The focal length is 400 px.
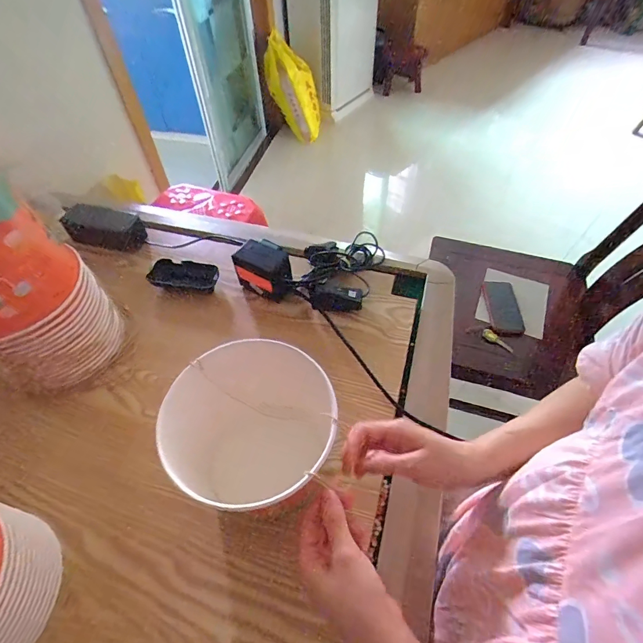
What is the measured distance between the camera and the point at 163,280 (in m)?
0.63

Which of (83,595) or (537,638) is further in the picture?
(83,595)

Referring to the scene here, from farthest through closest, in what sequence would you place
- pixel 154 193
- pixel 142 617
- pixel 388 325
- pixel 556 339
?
pixel 154 193 > pixel 556 339 > pixel 388 325 > pixel 142 617

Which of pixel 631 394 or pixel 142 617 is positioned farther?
pixel 142 617

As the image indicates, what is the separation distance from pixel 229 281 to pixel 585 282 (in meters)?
0.95

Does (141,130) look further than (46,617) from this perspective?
Yes

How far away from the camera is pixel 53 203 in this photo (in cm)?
75.3

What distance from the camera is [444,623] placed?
372mm

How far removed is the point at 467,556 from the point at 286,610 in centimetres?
18.2

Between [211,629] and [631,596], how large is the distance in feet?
1.14

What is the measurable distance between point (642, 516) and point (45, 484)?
0.57 m

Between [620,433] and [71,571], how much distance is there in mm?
527

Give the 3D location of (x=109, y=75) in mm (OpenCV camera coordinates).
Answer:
(-606, -706, 1137)

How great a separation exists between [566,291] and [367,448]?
0.92 m

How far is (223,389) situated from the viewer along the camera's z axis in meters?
0.40

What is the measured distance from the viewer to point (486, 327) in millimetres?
982

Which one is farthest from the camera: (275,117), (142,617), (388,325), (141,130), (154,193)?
(275,117)

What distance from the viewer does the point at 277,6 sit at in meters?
2.25

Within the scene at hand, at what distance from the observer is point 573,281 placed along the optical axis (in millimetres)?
1052

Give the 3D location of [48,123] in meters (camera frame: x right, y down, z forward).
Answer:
(-0.819, -0.594, 1.190)

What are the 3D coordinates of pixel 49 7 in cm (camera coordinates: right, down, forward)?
(-68.4, -78.9, 99.8)

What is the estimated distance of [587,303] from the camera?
3.157 feet

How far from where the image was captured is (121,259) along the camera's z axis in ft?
2.23
